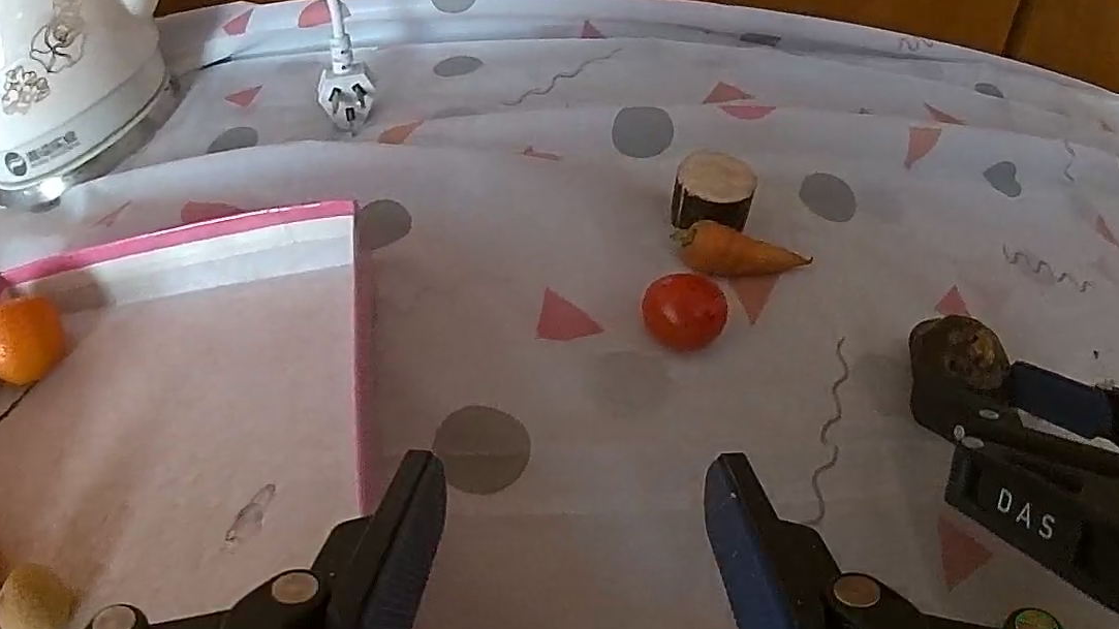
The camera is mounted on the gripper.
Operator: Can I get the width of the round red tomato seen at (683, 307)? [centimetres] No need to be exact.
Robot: It measures about 3 cm.
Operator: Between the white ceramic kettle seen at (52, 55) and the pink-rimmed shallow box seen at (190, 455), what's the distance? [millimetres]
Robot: Around 252 mm, point to point.
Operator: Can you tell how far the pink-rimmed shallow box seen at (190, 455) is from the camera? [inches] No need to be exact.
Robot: Roughly 7 in from the viewpoint.
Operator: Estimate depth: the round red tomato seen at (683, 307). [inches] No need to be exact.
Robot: Depth: 9 in.
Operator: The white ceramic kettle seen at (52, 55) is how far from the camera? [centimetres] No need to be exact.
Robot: 24 cm.
